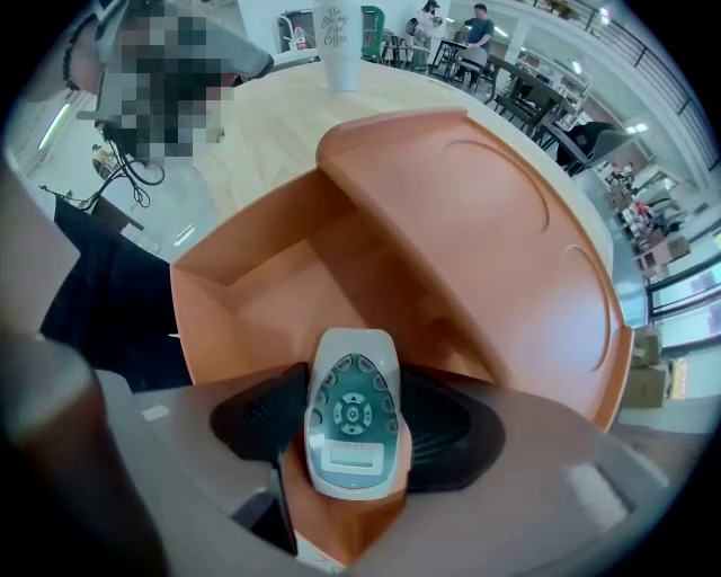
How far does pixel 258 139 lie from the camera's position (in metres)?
0.190

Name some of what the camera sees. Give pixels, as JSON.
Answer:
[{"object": "remote control", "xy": [352, 417]}]
